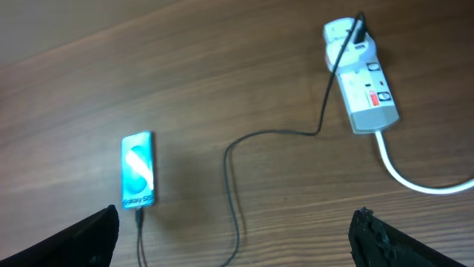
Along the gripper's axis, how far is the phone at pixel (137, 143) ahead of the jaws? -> Around 35.9 cm forward.
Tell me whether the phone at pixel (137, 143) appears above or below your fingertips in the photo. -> The phone at pixel (137, 143) appears above the fingertips in the photo.
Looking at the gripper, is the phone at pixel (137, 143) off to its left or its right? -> Easy: left.
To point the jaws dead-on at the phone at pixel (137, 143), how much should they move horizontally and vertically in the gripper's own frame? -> Go 19.9 cm left and 15.0 cm down.
